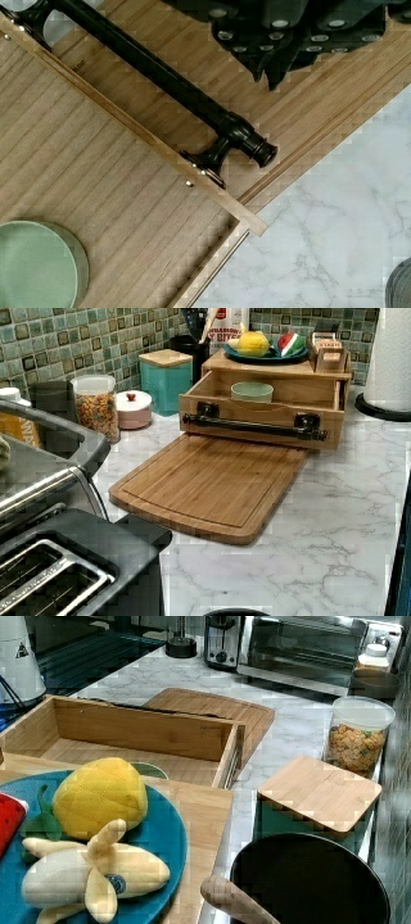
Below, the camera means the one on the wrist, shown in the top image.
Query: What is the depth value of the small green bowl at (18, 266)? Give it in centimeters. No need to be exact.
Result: 42 cm.
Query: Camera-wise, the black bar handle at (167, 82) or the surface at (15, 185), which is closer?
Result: Looks like the black bar handle at (167, 82).
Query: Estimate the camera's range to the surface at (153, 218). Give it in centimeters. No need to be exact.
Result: Its depth is about 42 cm.
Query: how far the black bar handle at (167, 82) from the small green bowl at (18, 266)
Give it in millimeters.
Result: Approximately 252 mm.
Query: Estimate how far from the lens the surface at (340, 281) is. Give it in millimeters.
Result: It's about 431 mm away.
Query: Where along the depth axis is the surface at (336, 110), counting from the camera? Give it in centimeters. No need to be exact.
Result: Roughly 43 cm.
